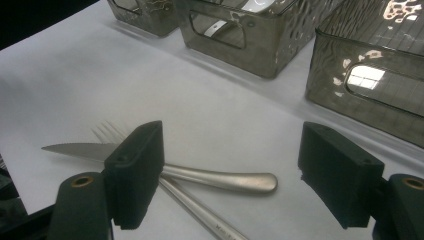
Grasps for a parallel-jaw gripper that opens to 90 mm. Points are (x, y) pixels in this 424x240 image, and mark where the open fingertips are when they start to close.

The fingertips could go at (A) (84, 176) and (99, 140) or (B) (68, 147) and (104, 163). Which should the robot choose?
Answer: A

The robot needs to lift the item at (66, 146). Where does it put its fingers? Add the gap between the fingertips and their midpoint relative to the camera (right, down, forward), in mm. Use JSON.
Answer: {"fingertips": [[72, 172], [89, 140]], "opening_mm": 37, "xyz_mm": [-134, 37, 223]}

